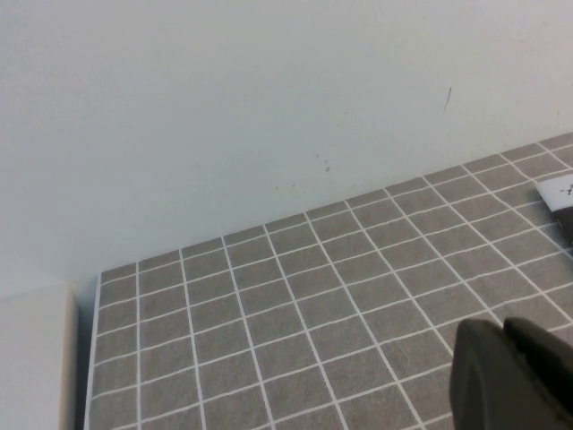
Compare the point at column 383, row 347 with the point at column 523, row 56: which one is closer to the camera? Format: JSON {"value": "point at column 383, row 347"}
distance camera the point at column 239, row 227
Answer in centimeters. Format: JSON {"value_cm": 64}
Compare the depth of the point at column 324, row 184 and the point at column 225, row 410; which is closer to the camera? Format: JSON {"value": "point at column 225, row 410"}
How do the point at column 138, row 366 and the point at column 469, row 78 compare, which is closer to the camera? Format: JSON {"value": "point at column 138, row 366"}
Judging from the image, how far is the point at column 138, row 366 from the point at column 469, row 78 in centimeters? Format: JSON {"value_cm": 46}
